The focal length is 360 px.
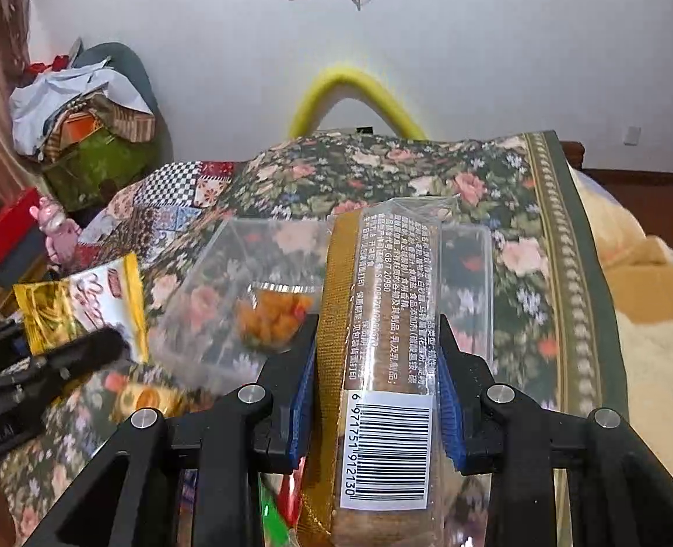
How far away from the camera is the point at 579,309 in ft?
0.886

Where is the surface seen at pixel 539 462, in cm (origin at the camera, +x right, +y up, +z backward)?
(3.8, -3.8, -5.5)

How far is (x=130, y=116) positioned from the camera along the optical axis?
124.2 centimetres

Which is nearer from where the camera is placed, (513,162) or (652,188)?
(513,162)

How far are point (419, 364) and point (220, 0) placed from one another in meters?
1.523

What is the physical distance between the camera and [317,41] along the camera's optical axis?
1.142 m

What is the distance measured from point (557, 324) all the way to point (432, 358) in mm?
240

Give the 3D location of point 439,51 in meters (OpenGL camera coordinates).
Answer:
(0.360, 0.798, -1.086)

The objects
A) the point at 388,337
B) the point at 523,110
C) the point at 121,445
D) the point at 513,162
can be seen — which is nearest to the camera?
the point at 121,445

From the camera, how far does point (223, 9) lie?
1.084 m

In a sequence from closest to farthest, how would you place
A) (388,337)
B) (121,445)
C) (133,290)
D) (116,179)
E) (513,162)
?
(121,445) → (388,337) → (133,290) → (513,162) → (116,179)

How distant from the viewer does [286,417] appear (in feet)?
0.250

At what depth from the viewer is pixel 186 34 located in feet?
3.843

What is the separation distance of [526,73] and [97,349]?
57.35 inches

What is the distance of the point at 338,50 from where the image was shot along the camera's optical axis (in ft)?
3.792

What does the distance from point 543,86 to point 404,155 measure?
0.930 m

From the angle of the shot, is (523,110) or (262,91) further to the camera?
(262,91)

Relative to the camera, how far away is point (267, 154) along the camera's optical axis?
27.87 inches

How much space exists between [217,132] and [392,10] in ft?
3.021

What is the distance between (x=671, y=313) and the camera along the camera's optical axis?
0.232 m

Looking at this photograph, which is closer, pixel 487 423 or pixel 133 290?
pixel 487 423

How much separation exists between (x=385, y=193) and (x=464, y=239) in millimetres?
230

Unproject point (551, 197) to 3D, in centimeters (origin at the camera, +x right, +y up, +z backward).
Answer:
(27.9, 9.5, -40.1)
